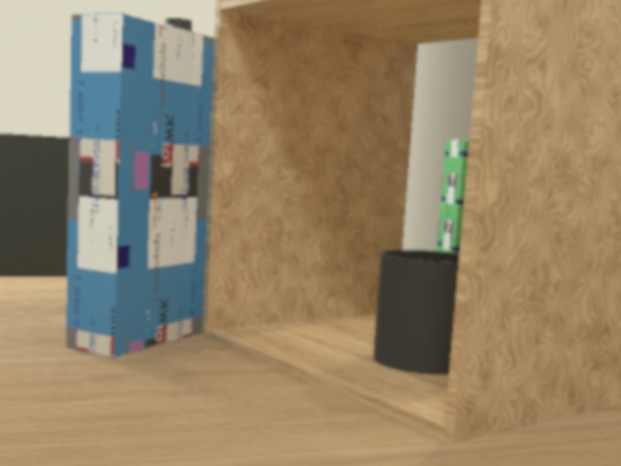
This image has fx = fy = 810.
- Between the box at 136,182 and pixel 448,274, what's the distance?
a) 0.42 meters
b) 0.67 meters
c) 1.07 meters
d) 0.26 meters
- d) 0.26 meters
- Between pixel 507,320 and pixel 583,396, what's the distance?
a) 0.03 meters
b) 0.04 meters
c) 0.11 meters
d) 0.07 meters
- c) 0.11 meters
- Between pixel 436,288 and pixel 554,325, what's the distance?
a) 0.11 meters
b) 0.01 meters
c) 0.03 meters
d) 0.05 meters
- a) 0.11 meters
